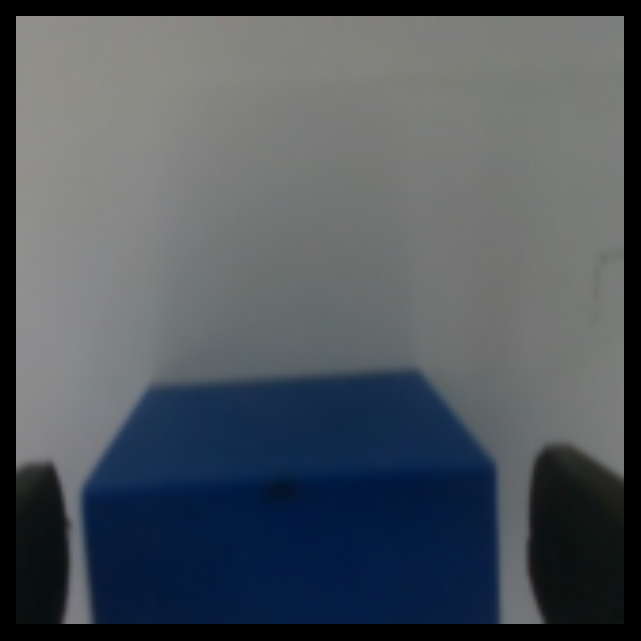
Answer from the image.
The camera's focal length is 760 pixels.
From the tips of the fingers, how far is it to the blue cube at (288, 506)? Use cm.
Approximately 1.4 centimeters.

